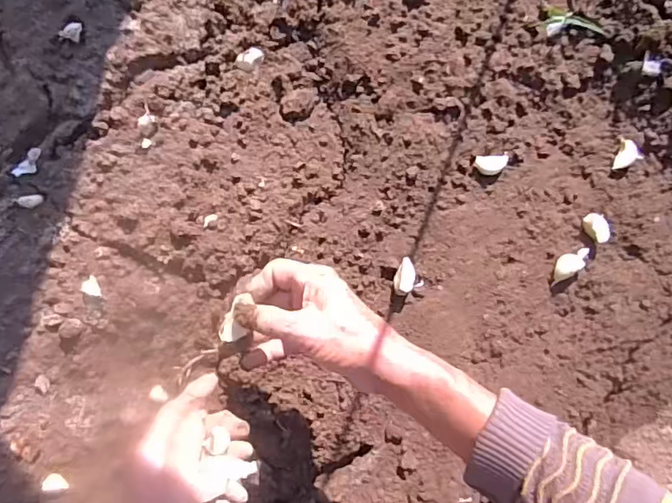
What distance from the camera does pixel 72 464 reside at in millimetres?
525

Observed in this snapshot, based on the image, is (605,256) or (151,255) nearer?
(151,255)

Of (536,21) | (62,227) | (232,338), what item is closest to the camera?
(232,338)

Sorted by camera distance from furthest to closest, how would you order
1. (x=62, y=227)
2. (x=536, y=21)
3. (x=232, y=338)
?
(x=536, y=21) > (x=62, y=227) > (x=232, y=338)

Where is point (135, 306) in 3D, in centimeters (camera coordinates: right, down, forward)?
(-19.1, 5.3, 52.7)

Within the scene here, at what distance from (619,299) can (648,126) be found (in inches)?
7.32

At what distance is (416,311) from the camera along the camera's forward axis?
21.89 inches

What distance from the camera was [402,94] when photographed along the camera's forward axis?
22.38 inches

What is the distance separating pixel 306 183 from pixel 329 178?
0.089 ft

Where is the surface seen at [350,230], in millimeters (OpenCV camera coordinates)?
(14, -21, 552)

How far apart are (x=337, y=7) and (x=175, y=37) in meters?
0.17

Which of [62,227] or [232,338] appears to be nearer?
[232,338]

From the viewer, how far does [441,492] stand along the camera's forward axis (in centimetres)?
53.9

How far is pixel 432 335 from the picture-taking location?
1.811 feet

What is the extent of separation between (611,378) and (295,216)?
0.36 metres

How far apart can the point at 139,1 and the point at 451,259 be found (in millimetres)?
405

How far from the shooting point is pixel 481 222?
58.1 centimetres

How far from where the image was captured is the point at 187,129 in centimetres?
54.5

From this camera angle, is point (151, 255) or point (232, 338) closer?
point (232, 338)

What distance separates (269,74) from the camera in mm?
558

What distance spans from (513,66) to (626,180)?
0.560 feet

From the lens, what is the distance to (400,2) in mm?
564

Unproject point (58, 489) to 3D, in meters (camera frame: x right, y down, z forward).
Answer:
(-0.261, 0.224, 0.521)
